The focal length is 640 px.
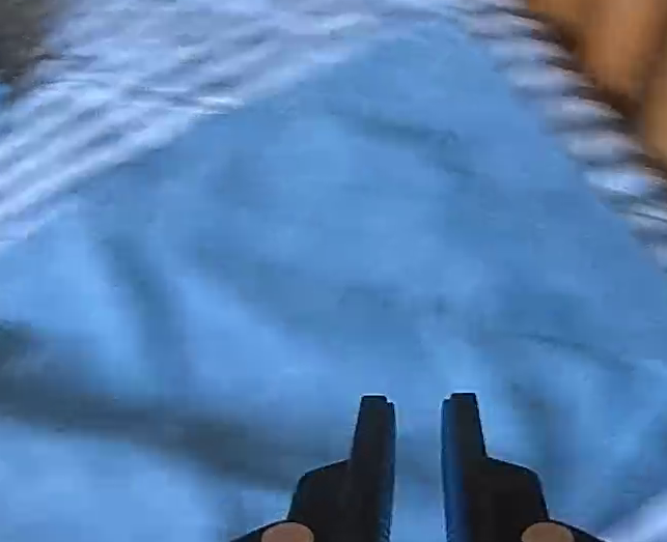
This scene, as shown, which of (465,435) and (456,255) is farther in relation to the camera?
(456,255)

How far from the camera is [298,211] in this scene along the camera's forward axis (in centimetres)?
26.5

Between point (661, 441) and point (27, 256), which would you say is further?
point (27, 256)

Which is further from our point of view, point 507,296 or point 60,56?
point 60,56

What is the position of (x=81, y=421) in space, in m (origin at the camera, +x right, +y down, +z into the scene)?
(-0.101, 0.060, 0.238)

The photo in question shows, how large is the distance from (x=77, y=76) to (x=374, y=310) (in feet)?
0.70

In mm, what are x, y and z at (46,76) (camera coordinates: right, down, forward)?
(-165, -107, 325)

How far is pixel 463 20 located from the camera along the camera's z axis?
29.9 centimetres

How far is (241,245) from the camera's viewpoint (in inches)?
10.31

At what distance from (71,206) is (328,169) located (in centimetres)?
12.3

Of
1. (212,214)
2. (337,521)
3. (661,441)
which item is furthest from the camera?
(212,214)

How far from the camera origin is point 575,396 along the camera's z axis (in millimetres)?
218

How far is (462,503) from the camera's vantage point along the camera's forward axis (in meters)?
0.09

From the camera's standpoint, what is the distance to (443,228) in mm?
252

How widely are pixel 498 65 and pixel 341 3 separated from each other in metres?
0.09

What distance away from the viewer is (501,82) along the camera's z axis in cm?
27.9

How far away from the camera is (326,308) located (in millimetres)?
245

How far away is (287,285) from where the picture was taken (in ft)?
0.82

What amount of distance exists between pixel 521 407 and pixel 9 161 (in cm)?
27.3

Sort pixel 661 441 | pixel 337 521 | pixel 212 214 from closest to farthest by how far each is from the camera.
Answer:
pixel 337 521 < pixel 661 441 < pixel 212 214

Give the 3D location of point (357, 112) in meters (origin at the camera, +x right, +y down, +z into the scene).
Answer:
(0.010, -0.071, 0.282)

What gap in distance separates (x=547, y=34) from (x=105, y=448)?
10.80 inches

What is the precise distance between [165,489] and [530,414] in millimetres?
136
